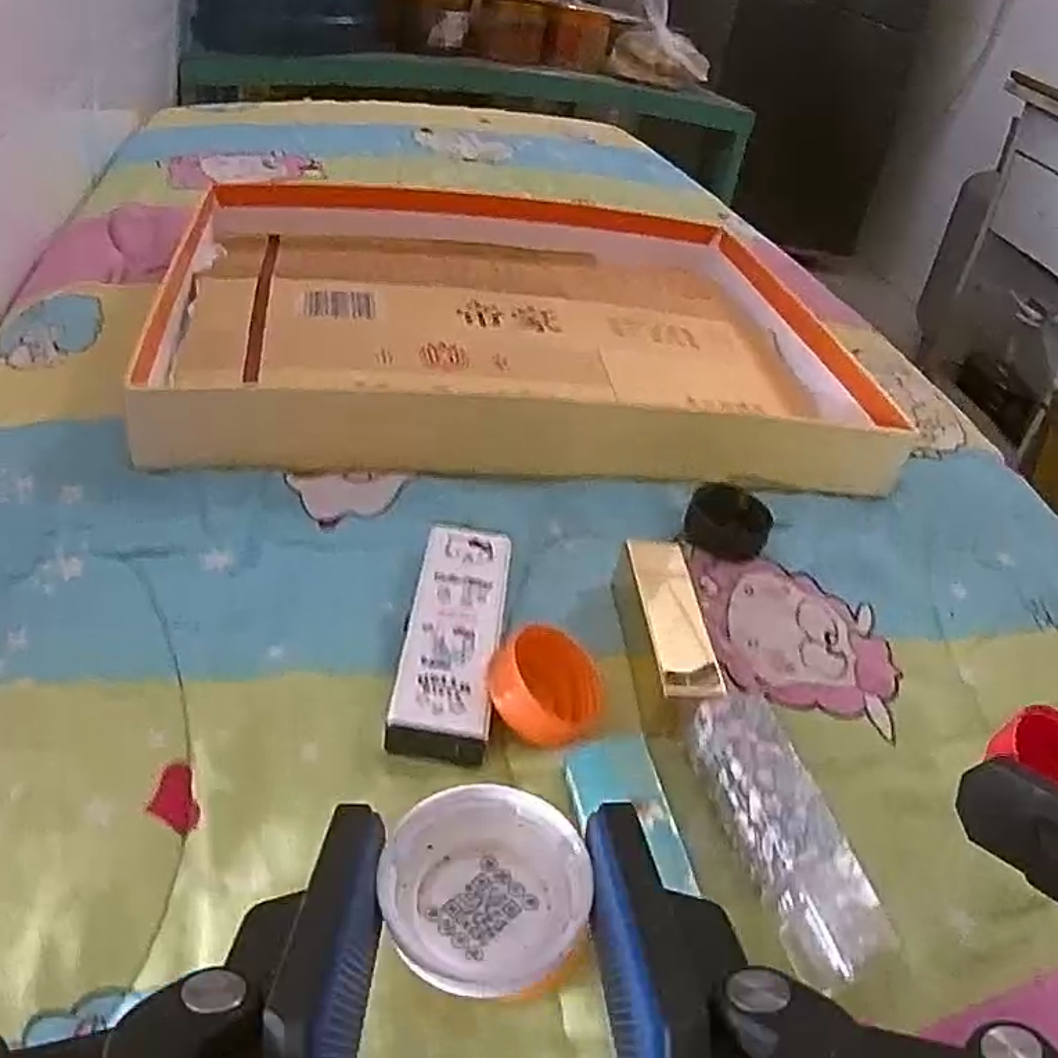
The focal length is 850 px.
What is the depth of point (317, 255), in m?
0.410
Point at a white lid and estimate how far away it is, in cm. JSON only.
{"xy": [479, 875], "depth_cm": 11.7}
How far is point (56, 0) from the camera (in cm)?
36.9
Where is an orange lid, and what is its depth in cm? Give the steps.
Pixel: (549, 688)
Opposite edges: (504, 645), (589, 730)
Size in the image = √((589 - 504)² + (730 - 645)²) = 120 px
True size ≈ 3.1 cm
Distance = focal length · true size / size in the image = 850 · 3.1 / 120 = 22.0 cm
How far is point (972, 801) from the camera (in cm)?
14.4
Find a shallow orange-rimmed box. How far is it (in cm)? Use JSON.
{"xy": [326, 326], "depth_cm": 34.4}
